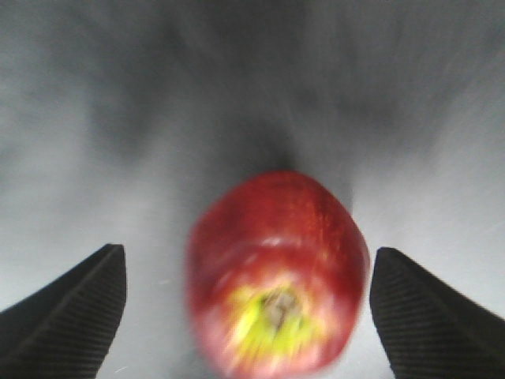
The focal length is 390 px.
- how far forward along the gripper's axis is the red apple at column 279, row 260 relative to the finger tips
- 0.005 meters.
